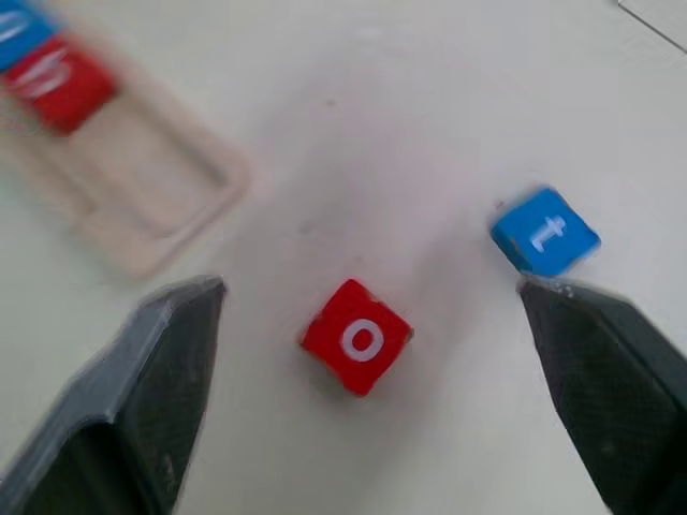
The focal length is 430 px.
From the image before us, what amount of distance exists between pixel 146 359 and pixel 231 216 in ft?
0.320

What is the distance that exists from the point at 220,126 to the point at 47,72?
66 mm

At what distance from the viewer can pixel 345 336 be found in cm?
14.0

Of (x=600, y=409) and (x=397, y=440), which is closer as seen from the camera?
(x=600, y=409)

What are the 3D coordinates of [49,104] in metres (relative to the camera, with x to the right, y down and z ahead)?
(-0.106, -0.056, 0.154)

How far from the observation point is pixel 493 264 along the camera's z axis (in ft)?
0.510

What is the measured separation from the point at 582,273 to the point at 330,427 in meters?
0.107

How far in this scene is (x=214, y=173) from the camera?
0.521 ft

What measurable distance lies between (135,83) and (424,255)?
130 millimetres

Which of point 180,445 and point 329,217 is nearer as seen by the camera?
point 180,445

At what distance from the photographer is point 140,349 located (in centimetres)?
6.4

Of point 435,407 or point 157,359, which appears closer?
point 157,359

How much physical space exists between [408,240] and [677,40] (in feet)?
0.530

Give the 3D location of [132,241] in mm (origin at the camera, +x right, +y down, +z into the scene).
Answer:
(-73, -5, 150)

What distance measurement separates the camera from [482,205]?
16.2cm

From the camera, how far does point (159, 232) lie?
151 mm

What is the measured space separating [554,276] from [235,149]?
0.126 m

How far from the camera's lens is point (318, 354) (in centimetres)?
13.7

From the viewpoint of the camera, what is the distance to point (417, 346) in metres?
0.145

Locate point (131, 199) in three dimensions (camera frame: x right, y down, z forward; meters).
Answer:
(-0.075, -0.021, 0.154)

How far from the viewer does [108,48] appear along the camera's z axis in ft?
0.548
